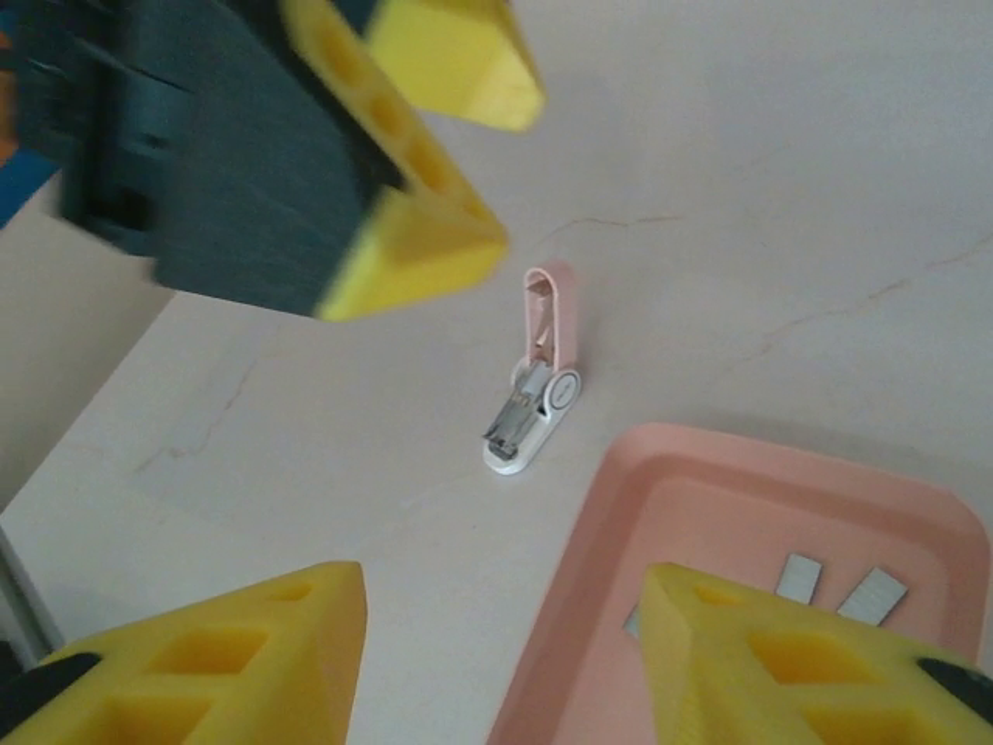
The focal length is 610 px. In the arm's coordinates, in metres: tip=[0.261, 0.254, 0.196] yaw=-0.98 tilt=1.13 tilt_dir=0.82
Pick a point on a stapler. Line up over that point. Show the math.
Stapler: at (536, 381)
Going straight down, the gripper lands at: (711, 711)
Offset right in the picture ≈ -0.057 m
Offset up in the picture ≈ 0.154 m
Picture right, in the arm's axes = (cos(yaw), sin(yaw)) = (cos(-0.98), sin(-0.98)) = (0.557, -0.830)
Picture up, in the arm's axes = (-sin(yaw), cos(yaw)) = (0.830, 0.557)
Move = offset right × picture right + offset up × picture up = -0.057 × (0.557, -0.830) + 0.154 × (0.830, 0.557) = (0.096, 0.133) m
Goal = tip + move = (0.261, 0.254) + (0.096, 0.133) = (0.357, 0.387) m
Distance to move = √(0.096² + 0.133²) = 0.164 m
Lined up before the move (within 0.02 m)? 0.164 ≥ 0.02, so no
